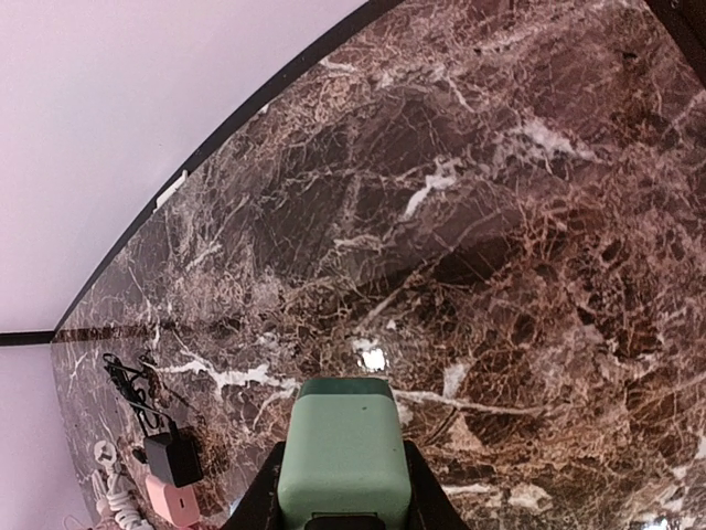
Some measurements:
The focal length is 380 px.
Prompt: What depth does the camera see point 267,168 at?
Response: 19.9 cm from the camera.

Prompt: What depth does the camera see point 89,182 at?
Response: 27.3 cm from the camera.

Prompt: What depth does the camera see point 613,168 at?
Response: 9.8 cm from the camera.

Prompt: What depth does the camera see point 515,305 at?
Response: 12.0 cm from the camera.

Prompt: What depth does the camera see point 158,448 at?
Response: 23.8 cm from the camera.

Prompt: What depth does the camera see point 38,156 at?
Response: 21.2 cm from the camera.

